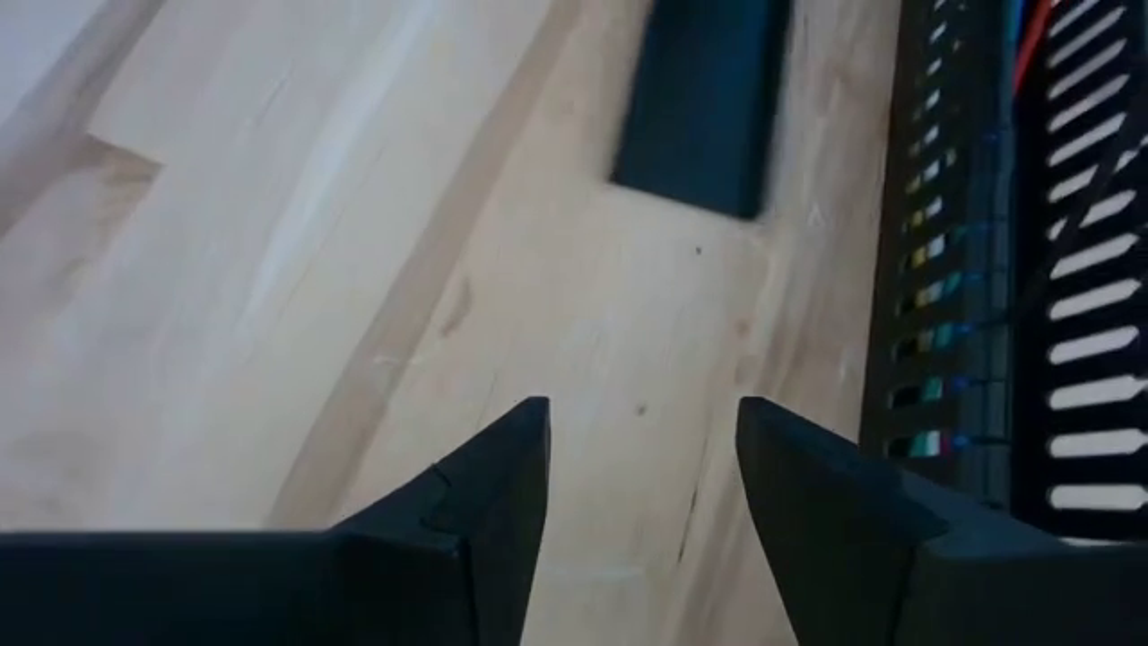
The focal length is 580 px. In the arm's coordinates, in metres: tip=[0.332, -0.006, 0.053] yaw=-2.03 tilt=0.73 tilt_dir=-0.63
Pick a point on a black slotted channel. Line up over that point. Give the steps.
Black slotted channel: pixel (1078, 332)
Spot straight below the gripper: (588, 466)
Offset right in the picture ≈ 0.141 m
Offset up in the picture ≈ 0.036 m
Picture right, in the arm's axes = (cos(yaw), sin(yaw)) = (cos(-2.03), sin(-2.03)) = (-0.443, -0.896)
Picture up, in the arm's axes = (-sin(yaw), cos(yaw)) = (0.896, -0.443)
Move = offset right × picture right + offset up × picture up = 0.141 × (-0.443, -0.896) + 0.036 × (0.896, -0.443) = (-0.030, -0.142) m
New position = tip + move = (0.332, -0.006) + (-0.030, -0.142) = (0.302, -0.148) m
Distance to move = √((-0.030)² + (-0.142)²) = 0.145 m
Already lined up (within 0.02 m)? 0.145 ≥ 0.02, so no
